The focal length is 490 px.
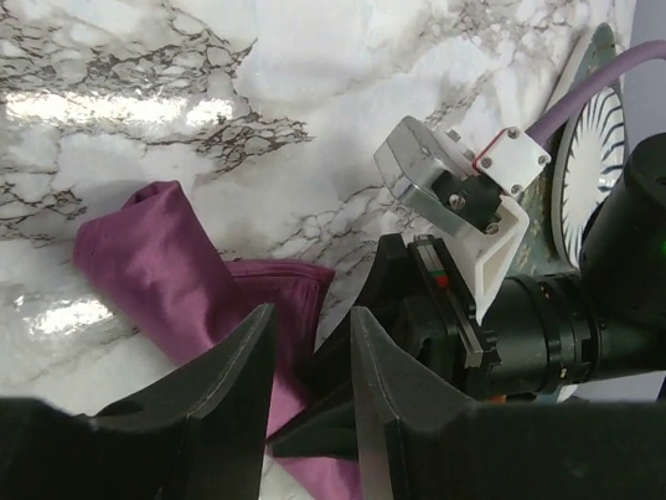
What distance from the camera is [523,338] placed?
21.9cm

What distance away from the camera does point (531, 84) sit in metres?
0.440

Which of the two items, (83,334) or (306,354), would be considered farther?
(306,354)

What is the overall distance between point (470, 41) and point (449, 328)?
0.254 meters

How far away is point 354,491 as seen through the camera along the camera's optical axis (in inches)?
11.66

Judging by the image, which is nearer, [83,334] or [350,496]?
[83,334]

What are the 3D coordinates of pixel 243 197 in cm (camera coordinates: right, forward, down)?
(-4.4, 24.1, -2.6)

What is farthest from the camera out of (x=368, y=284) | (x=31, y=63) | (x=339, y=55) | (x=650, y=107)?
(x=650, y=107)

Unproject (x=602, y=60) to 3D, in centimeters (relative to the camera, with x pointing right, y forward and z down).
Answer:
(28.2, 50.6, -19.9)

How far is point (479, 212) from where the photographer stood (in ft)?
0.599

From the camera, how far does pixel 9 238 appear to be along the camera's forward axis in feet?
0.565

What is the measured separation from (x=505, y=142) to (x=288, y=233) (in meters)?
0.130

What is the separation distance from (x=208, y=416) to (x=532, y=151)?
0.489 ft

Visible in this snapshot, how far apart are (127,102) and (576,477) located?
0.203 meters

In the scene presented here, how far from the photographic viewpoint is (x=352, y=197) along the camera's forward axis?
29.7cm

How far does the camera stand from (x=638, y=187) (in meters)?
0.177

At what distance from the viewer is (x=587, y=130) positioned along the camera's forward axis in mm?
522

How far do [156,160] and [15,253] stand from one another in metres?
0.064

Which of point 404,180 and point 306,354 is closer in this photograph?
point 404,180

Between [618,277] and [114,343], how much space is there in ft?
0.699

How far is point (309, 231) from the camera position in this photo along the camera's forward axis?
10.88 inches

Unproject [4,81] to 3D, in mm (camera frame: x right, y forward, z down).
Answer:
(-111, 163, -57)

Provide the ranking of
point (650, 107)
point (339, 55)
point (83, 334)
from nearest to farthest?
point (83, 334)
point (339, 55)
point (650, 107)
